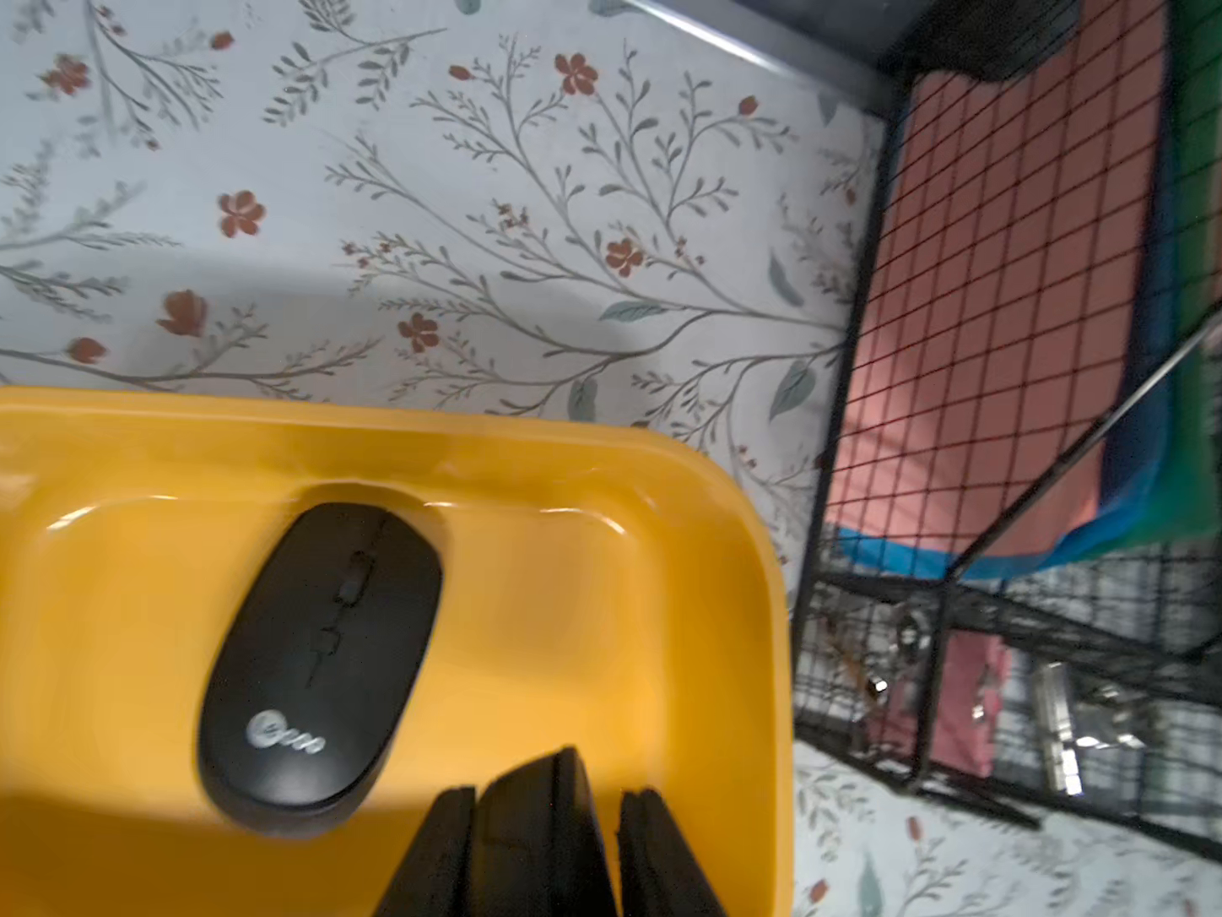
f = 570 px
How wide must the gripper open to fit around the black mouse in m? A rough figure will do. Answer in a sentence. A grasp on the black mouse requires a jaw opening of about 0.06m.
What's the depth to the black mouse in m? A rough figure will do. Answer in a sentence. Judging by eye, the black mouse is 0.17m from the camera.
